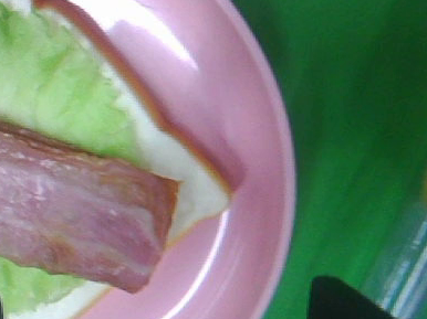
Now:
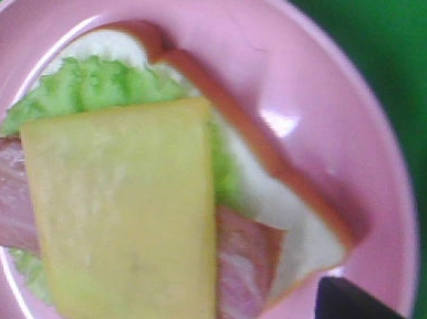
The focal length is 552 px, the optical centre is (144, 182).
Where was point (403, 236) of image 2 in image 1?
[278, 183]
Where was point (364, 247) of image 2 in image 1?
[241, 197]
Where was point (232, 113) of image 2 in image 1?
[121, 66]
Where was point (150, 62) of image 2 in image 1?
[36, 6]
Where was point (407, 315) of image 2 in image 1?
[282, 252]
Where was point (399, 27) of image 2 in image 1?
out of view
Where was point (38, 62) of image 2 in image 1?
out of view
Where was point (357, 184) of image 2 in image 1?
[234, 138]
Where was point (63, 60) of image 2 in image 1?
out of view
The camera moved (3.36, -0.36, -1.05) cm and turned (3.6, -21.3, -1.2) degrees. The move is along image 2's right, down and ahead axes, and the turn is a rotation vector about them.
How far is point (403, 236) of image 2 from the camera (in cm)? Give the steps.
Match in image 1: (278, 183)
Lens distortion: small
Corrected for the turn = (278, 183) rotated by (-3.6, 21.3, 1.2) degrees = (530, 227)
Disparity in x = 530 - 403 = 127 px
Pixels from centre = 530 - 144 = 386 px
Depth = (focal length × move right - pixels from centre × move ahead) / disparity = (552 × 3.36 - 386 × (-1.05)) / 127 = (1854.72 - (-405.3)) / 127 = 2260.02 / 127 = 17.8 cm
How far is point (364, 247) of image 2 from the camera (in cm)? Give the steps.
Match in image 1: (241, 197)
Lens distortion: small
Corrected for the turn = (241, 197) rotated by (-3.6, 21.3, 1.2) degrees = (479, 242)
Disparity in x = 479 - 364 = 115 px
Pixels from centre = 479 - 144 = 335 px
Depth = (focal length × move right - pixels from centre × move ahead) / disparity = (552 × 3.36 - 335 × (-1.05)) / 115 = (1854.72 - (-351.75)) / 115 = 2206.47 / 115 = 19.2 cm
